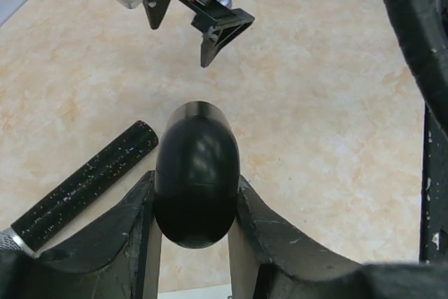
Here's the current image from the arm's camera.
<question>Tell me: right or left, which way does the black glittery cylinder have to move to be centred across the width of the photo?</question>
<answer>right</answer>
<question>Is the black glittery cylinder slimmer than 5 centimetres?</question>
<answer>yes</answer>
